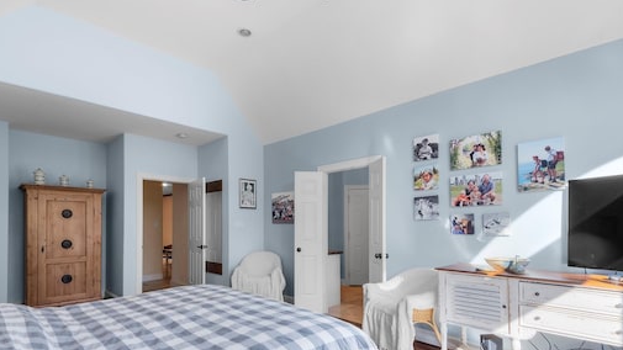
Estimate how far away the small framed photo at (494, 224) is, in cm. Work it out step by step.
Endpoints: (481, 224), (510, 224)
True size ≈ 26.8 cm
Apparent size = 510 − 481 = 29 px
Focal length ≈ 320 px
Distance from the camera = focal length × true size ÷ apparent size = 320 × 26.8 ÷ 29 = 295.7 cm
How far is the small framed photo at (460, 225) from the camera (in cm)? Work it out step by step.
Endpoints: (450, 224), (474, 224)
True size ≈ 24.4 cm
Apparent size = 474 − 450 = 24 px
Distance from the camera = focal length × true size ÷ apparent size = 320 × 24.4 ÷ 24 = 325.3 cm
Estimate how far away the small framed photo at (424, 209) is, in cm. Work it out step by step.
Endpoints: (413, 207), (438, 207)
True size ≈ 27.5 cm
Apparent size = 438 − 413 = 25 px
Distance from the camera = focal length × true size ÷ apparent size = 320 × 27.5 ÷ 25 = 352.0 cm
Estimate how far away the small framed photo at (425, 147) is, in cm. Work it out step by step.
Endpoints: (425, 135), (425, 161)
True size ≈ 27.5 cm
Apparent size = 161 − 135 = 26 px
Distance from the camera = focal length × true size ÷ apparent size = 320 × 27.5 ÷ 26 = 338.5 cm
